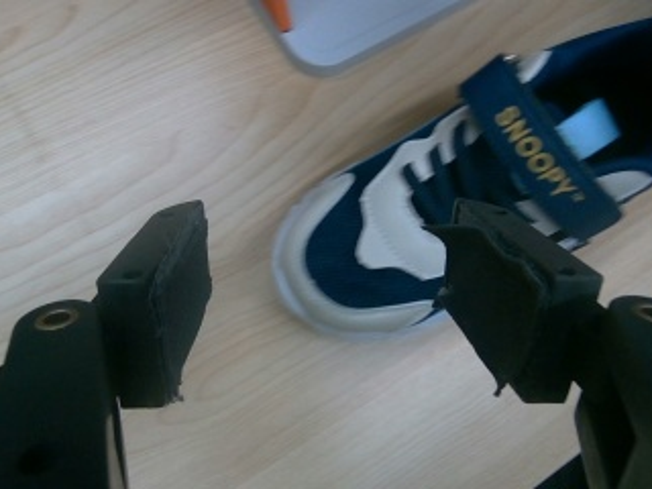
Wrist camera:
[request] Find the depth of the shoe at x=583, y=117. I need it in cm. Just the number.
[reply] 20.3
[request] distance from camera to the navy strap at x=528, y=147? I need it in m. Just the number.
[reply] 0.166
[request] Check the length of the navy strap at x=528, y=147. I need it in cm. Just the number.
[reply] 7.8
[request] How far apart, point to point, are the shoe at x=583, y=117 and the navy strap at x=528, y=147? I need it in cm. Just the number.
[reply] 6.3
